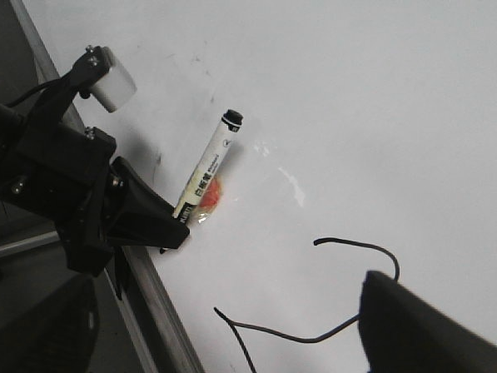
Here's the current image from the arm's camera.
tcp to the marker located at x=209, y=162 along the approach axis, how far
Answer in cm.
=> Looks like 20 centimeters.
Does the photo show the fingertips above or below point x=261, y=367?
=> In the photo, the fingertips are above point x=261, y=367.
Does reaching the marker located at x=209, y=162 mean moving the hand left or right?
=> Left, I think.
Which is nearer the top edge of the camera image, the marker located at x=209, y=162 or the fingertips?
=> The marker located at x=209, y=162 is nearer the top of the camera image than the fingertips.
